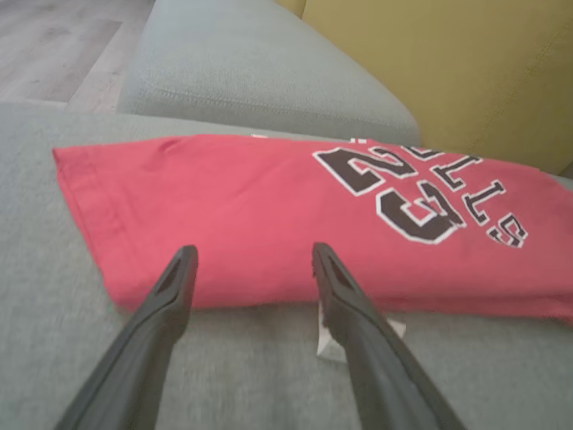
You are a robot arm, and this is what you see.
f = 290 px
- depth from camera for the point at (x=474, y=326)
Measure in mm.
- 171 mm
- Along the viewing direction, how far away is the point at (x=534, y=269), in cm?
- 17.3 cm
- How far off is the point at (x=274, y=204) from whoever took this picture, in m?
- 0.159 m
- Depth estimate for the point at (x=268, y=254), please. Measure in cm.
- 13.5 cm
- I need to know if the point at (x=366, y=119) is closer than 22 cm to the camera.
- no
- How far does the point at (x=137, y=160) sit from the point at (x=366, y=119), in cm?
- 44.3 cm
